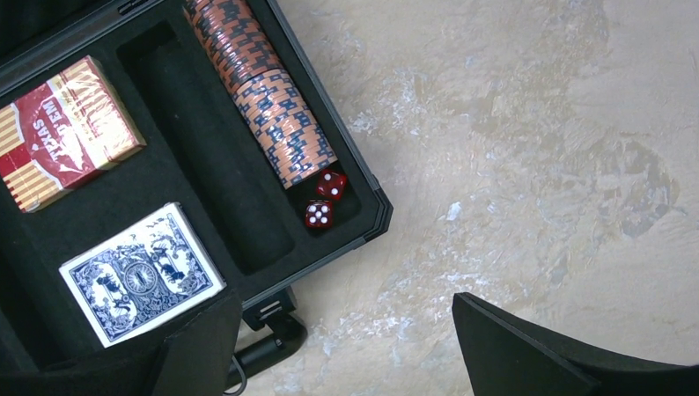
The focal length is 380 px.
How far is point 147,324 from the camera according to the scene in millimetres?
249

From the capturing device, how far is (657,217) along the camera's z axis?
299 millimetres

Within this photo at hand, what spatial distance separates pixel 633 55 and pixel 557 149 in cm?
9.3

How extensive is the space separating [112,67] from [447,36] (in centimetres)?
24.1

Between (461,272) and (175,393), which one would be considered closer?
(175,393)

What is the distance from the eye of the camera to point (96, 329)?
0.819 ft

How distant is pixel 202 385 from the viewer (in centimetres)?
10.4

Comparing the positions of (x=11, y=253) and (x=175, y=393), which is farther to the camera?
(x=11, y=253)

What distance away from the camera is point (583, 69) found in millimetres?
298

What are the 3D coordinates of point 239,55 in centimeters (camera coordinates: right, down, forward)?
(-6.7, -8.7, 23.5)

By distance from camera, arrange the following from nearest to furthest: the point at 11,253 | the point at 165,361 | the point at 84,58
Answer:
the point at 165,361
the point at 84,58
the point at 11,253

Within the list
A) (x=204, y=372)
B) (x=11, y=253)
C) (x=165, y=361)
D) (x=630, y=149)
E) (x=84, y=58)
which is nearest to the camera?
(x=165, y=361)

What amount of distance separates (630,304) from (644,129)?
14.0cm

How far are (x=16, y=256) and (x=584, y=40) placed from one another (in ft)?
1.50

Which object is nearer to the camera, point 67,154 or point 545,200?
point 67,154

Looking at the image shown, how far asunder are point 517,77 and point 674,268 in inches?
7.83

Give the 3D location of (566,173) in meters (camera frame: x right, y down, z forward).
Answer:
(0.172, -0.019, 0.300)

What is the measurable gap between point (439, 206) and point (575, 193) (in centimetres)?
10.8

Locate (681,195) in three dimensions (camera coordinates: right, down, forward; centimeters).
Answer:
(26.4, -0.2, 29.8)

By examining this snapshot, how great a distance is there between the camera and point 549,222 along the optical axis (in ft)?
0.99

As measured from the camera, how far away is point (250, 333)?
0.31 m

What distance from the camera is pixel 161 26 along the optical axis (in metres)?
0.25

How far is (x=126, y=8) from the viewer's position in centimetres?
25.0
